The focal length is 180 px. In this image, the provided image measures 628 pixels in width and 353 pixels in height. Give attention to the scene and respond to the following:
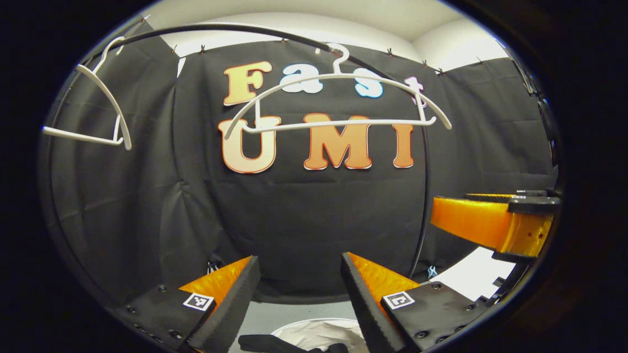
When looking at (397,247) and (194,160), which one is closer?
(194,160)

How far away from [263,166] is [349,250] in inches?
27.58

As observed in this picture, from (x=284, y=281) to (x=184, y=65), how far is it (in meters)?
1.74

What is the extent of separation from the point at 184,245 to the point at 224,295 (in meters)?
0.89

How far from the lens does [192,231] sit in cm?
73.2

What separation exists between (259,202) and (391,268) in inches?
37.57

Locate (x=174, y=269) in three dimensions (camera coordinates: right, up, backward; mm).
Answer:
(-654, -513, -525)

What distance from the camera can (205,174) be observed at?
824 millimetres

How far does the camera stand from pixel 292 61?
0.84 metres

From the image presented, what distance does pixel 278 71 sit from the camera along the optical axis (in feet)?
2.76

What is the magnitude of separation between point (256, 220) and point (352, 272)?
801 millimetres

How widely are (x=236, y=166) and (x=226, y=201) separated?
211 millimetres

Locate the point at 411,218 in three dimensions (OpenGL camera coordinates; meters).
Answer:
(0.605, -0.290, -0.936)

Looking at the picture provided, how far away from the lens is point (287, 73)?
0.85 m

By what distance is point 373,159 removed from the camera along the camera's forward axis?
90.4 cm

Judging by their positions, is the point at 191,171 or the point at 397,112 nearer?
the point at 191,171

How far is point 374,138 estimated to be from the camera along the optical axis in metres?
0.91

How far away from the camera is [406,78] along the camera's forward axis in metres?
0.96

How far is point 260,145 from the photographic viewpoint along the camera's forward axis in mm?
843

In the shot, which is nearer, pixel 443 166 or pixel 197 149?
pixel 197 149

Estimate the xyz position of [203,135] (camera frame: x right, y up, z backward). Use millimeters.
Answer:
(-610, 261, -814)
